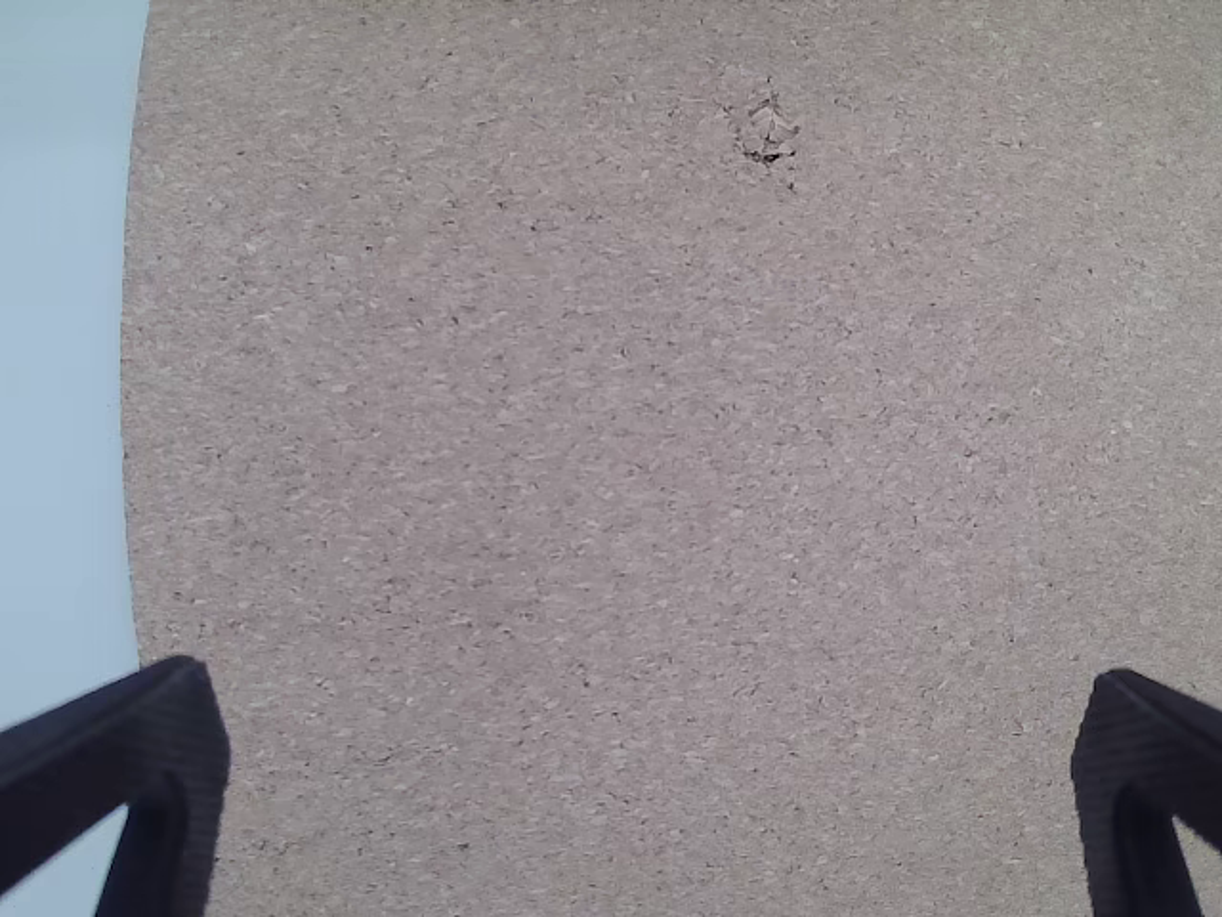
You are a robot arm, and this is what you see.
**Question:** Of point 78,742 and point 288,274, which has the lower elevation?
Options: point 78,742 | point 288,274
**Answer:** point 288,274

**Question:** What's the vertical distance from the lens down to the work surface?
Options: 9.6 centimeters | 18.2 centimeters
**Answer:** 18.2 centimeters

